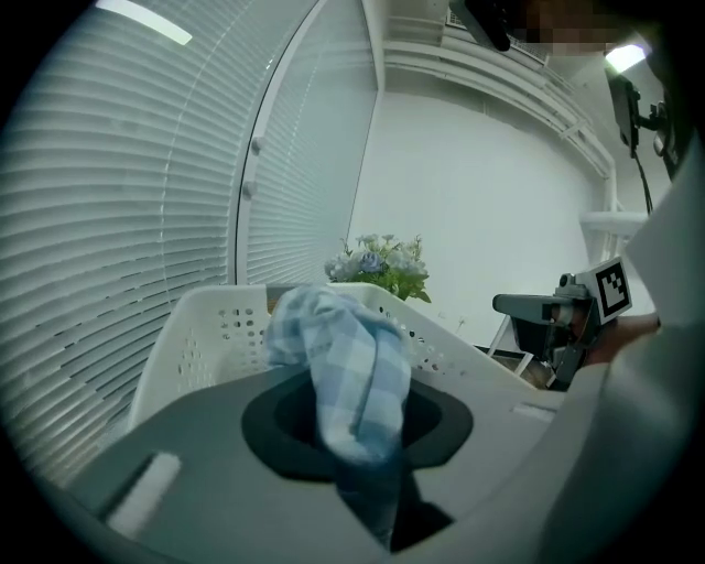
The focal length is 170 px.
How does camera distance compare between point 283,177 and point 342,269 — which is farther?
point 283,177

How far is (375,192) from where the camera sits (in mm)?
1466

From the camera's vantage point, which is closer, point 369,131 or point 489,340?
point 369,131

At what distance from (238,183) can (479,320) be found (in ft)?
7.442

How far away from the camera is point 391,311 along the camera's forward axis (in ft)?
0.783

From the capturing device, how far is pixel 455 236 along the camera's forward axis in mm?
1473

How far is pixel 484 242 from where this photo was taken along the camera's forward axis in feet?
4.716

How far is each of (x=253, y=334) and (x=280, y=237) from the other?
41.4 centimetres

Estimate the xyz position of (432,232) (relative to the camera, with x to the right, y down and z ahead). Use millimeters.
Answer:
(776, -449, 1498)

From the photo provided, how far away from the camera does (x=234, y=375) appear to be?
0.182 meters

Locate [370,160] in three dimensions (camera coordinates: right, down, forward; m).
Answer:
(0.171, -1.136, 1.385)

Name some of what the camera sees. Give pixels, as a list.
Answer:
- blue-and-white checked cloth (350,358)

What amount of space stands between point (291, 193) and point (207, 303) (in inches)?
19.30

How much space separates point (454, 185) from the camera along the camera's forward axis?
136.2cm

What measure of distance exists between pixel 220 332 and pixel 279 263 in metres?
0.425

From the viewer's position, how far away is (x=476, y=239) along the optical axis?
1446mm

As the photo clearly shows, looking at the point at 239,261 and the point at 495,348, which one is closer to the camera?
the point at 239,261

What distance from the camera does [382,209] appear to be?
4.920 ft
